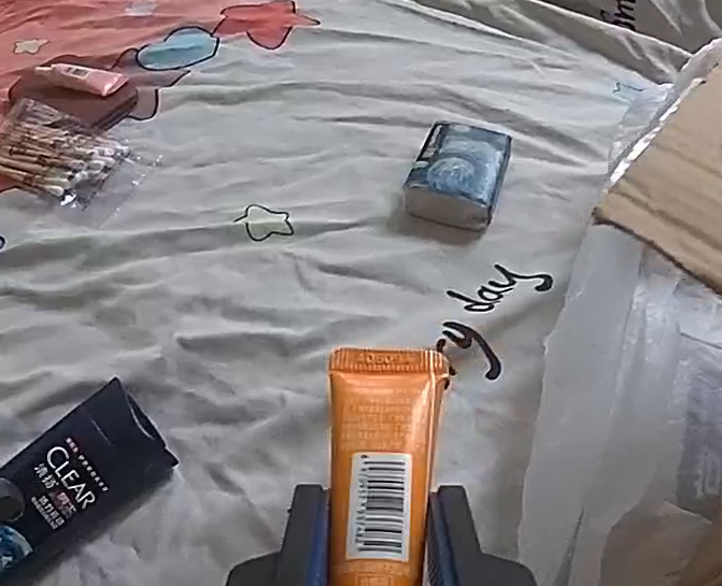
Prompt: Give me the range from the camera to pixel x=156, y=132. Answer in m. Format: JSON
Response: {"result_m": 0.396}

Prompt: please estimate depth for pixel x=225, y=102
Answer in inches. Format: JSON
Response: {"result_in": 16.3}

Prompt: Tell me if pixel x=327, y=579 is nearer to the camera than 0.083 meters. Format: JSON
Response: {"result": false}

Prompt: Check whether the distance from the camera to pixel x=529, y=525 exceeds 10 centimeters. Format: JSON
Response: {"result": true}

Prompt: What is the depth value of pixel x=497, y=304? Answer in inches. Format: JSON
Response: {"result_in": 11.9}

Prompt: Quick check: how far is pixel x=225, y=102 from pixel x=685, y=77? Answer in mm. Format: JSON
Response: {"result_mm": 279}

